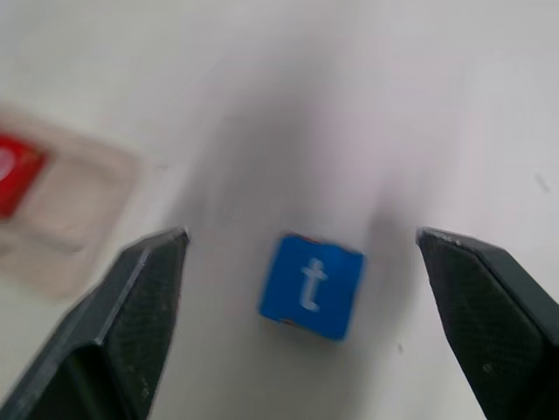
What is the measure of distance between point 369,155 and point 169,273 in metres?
0.095

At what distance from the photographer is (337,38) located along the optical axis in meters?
0.157

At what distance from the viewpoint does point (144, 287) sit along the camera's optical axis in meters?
0.070

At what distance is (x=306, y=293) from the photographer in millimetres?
113

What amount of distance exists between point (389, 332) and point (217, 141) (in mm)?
99

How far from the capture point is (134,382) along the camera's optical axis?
2.53 inches

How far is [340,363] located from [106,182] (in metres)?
0.111

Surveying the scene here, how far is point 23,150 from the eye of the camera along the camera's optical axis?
0.455 feet

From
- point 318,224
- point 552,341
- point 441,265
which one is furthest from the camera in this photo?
point 318,224

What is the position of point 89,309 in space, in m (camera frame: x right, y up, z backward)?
(-0.033, -0.018, -0.061)

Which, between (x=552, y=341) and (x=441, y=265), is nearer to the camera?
(x=552, y=341)

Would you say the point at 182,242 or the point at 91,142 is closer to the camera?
the point at 182,242

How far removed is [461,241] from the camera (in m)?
0.082

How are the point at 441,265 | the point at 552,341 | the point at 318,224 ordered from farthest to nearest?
the point at 318,224
the point at 441,265
the point at 552,341

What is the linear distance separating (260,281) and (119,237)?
0.192 ft

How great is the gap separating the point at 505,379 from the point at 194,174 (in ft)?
0.392

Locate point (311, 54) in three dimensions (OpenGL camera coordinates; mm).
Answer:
(17, 70, -155)

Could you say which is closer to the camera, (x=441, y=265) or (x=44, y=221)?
(x=441, y=265)

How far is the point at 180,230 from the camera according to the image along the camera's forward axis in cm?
9.8

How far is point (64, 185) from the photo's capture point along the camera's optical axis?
0.447 ft

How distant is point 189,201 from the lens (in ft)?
0.458

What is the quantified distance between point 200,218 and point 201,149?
0.031 meters

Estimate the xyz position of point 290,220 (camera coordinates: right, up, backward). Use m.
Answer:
(0.006, -0.004, -0.133)
